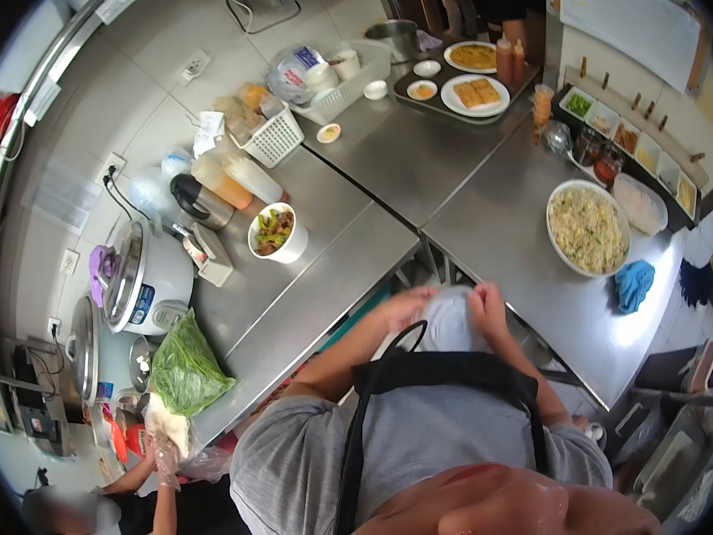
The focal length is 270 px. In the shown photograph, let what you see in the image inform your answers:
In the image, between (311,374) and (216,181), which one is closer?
(311,374)

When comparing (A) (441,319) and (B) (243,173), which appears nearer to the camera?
(A) (441,319)

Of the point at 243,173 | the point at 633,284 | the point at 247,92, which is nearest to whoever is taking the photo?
the point at 633,284

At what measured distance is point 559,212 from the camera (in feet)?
1.327

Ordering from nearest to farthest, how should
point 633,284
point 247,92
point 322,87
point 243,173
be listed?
point 633,284 < point 243,173 < point 247,92 < point 322,87

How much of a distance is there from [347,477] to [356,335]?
284mm

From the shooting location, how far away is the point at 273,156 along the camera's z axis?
2.450 feet

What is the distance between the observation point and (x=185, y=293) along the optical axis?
2.302 feet

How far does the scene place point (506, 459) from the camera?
177 mm

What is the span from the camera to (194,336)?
24.76 inches

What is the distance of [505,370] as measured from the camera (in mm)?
295

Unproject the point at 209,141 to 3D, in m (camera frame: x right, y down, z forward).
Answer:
(-0.432, -0.363, 0.651)

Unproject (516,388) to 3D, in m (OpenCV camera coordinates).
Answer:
(0.193, 0.149, 0.268)

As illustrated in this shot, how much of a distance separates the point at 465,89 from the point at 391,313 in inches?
24.08

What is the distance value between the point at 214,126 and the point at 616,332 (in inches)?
44.19

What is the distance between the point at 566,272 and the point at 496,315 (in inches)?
8.46

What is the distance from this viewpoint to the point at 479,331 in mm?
424

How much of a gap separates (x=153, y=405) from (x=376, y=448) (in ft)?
2.961

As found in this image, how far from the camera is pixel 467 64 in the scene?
60.2 cm

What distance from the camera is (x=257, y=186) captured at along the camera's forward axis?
0.621 m

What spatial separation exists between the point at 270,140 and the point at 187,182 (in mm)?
270

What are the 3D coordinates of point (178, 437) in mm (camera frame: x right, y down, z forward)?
(-540, 509, 571)

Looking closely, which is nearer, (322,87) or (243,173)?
(243,173)
